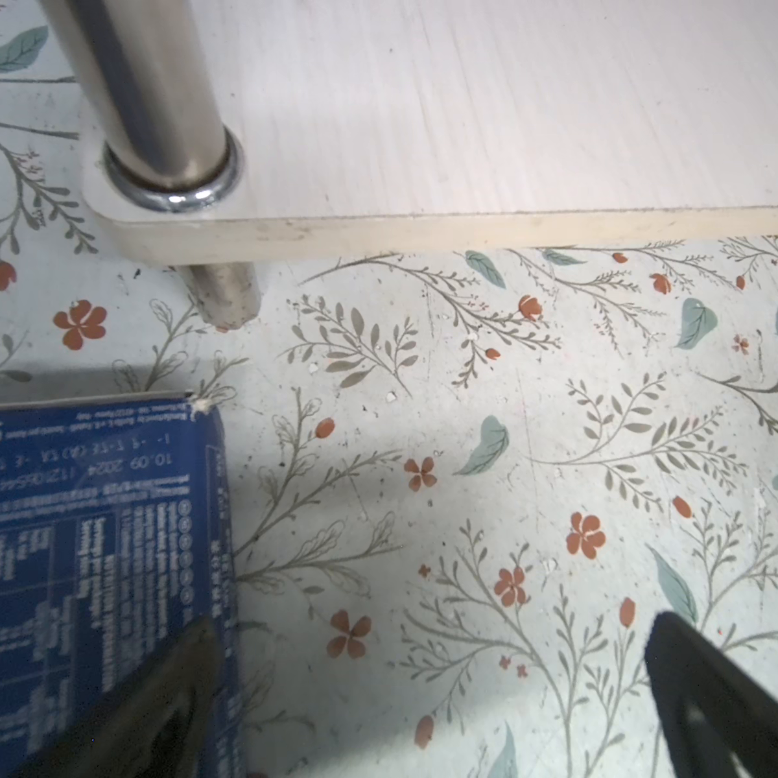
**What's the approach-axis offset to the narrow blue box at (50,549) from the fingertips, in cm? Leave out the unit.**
1.3

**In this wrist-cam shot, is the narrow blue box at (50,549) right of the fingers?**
Nope

